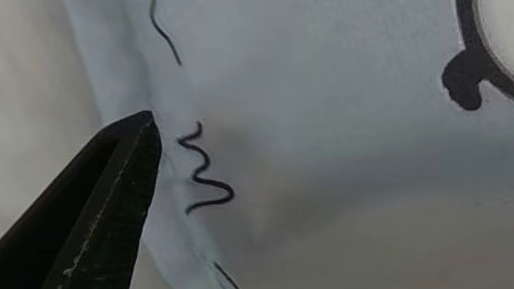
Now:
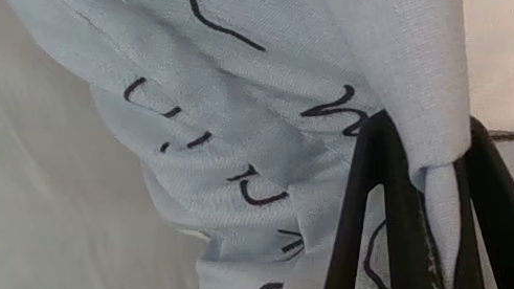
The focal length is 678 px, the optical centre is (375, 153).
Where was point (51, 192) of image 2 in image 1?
hidden
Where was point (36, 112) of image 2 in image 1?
hidden
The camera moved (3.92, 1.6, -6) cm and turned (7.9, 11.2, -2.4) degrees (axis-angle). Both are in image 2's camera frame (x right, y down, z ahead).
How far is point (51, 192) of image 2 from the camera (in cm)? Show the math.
Same point in image 1: hidden, so can't triangulate
Depth by eye ≈ 23.5 cm
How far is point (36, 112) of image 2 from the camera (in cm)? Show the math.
Same point in image 1: hidden, so can't triangulate
Depth by eye ≈ 24.2 cm
